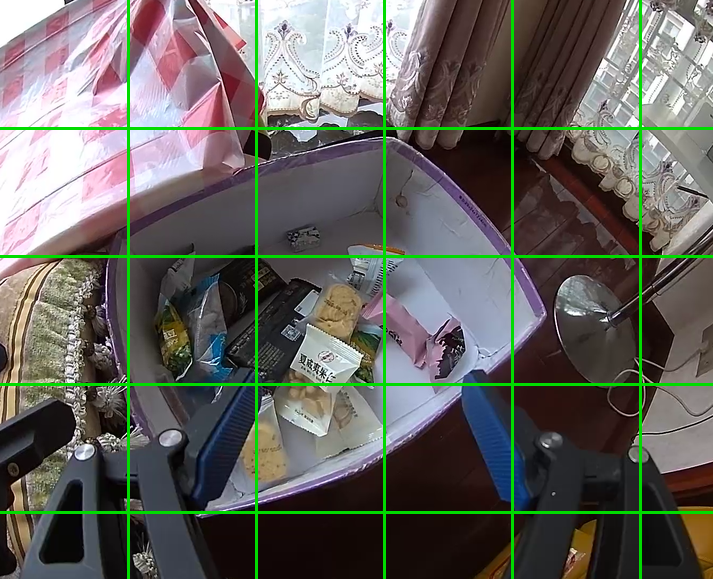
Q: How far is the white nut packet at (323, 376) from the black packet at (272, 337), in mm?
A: About 65 mm
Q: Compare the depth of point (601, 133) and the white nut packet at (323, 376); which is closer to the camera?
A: The white nut packet at (323, 376)
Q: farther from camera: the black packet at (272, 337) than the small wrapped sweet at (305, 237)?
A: No
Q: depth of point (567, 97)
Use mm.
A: About 997 mm
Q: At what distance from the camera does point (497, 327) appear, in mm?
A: About 303 mm
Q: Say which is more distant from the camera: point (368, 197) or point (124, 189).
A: Point (368, 197)
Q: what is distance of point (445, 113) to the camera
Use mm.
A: About 1013 mm
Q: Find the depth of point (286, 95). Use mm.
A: About 953 mm
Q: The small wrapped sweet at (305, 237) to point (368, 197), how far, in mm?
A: About 95 mm
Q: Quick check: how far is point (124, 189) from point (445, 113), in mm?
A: About 1085 mm
